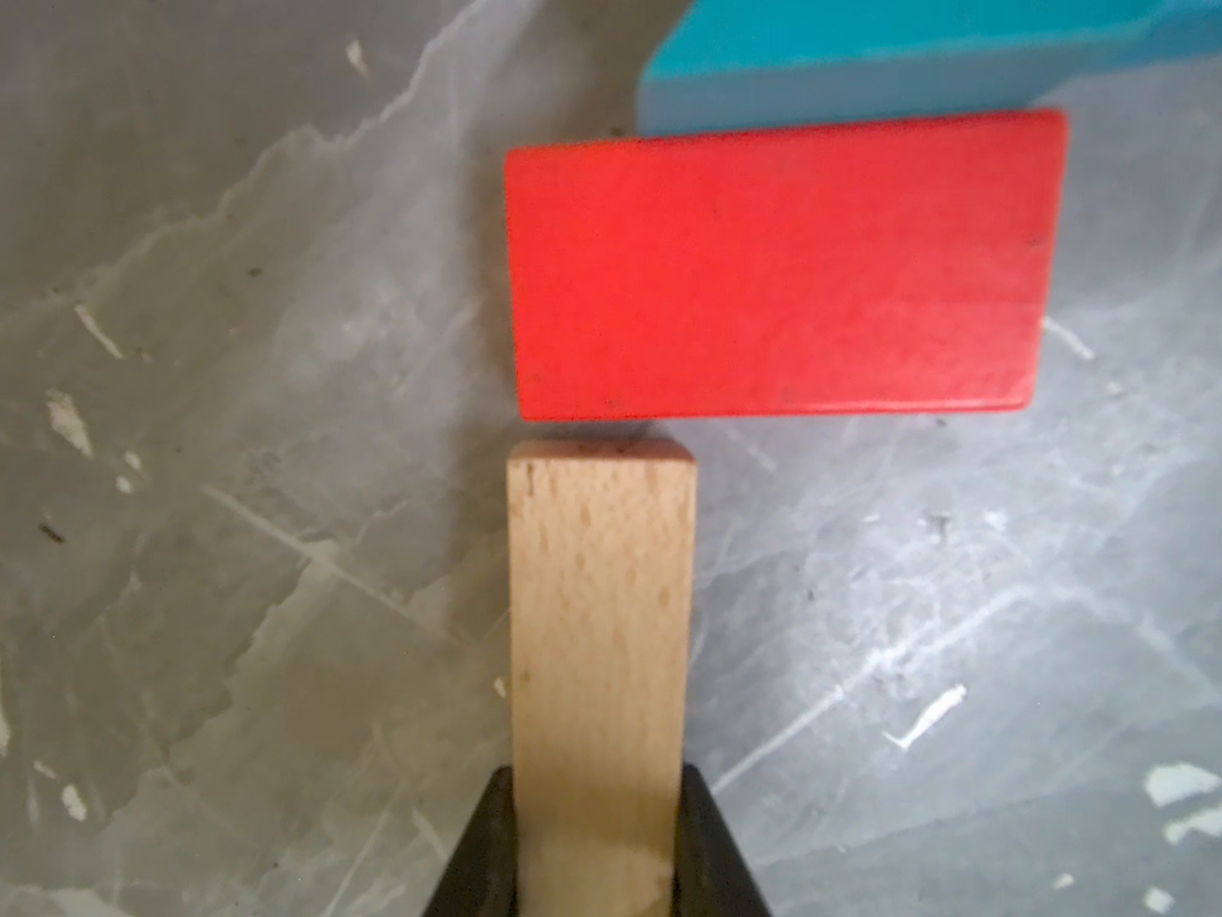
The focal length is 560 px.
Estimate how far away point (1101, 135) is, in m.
0.07
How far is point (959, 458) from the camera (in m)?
0.08
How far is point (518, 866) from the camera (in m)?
0.08
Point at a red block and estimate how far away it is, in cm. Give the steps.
Position in the image: (798, 272)
Endpoints: (511, 286), (1050, 258)
Size in pixels = √((1050 − 511)² + (286 − 258)²) = 540 px
True size ≈ 6.0 cm
Depth = focal length × true size / size in pixels = 560 × 6.0 / 540 = 6.2 cm
